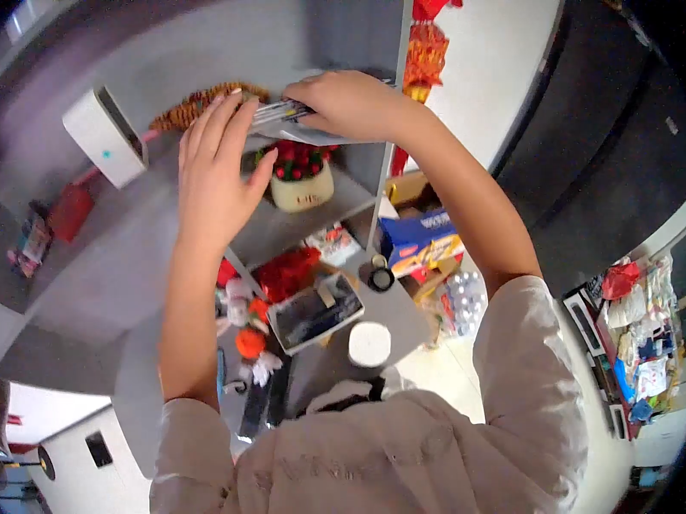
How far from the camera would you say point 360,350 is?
0.503 metres

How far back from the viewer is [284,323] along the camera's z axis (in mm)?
509

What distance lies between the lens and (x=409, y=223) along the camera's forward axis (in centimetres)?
80.7

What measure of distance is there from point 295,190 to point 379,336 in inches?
12.88

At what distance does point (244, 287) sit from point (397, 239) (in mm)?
466

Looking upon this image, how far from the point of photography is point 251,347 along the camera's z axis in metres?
0.588

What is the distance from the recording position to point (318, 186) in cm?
47.5

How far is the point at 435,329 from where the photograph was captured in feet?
4.341

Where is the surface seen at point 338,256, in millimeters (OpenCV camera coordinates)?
(-11, 0, 707)

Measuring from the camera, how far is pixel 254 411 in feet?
1.739

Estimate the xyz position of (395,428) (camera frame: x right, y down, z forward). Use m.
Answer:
(0.054, 0.166, 0.214)

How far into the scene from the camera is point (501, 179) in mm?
1526

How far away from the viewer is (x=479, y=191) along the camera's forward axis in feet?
0.674

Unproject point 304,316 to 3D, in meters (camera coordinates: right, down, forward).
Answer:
(-0.076, 0.119, 0.514)
